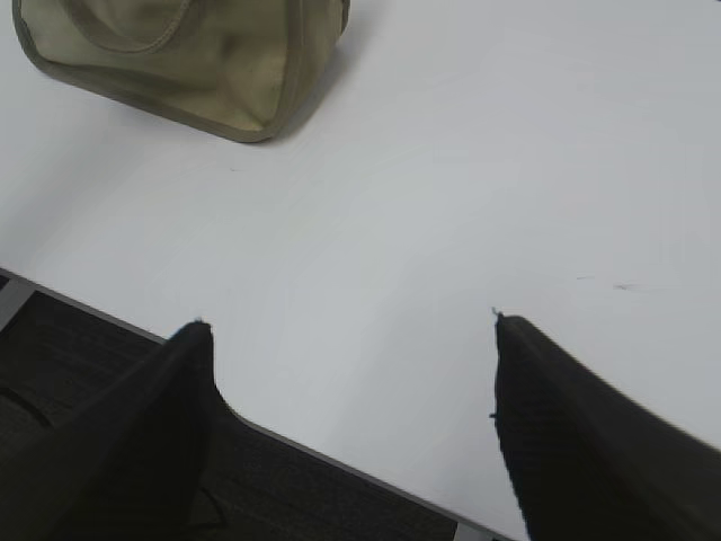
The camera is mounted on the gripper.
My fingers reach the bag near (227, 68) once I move nine centimetres to the left, two centimetres up and thirty-five centimetres forward.
